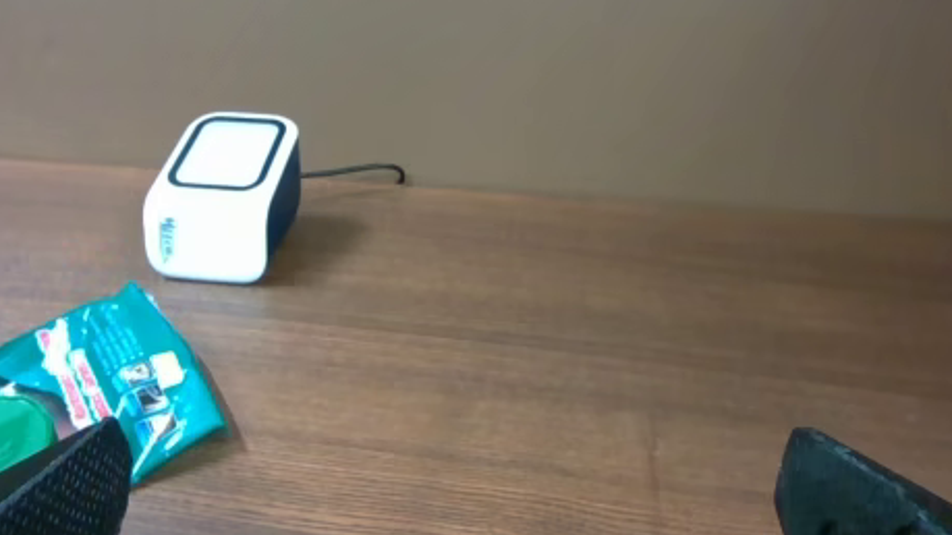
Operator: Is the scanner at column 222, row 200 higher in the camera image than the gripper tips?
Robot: Yes.
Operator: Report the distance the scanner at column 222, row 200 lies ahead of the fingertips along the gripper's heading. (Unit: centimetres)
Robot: 35.0 centimetres more.
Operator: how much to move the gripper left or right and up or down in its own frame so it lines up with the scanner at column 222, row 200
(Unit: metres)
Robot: It's 0.161 metres left and 0.113 metres down.
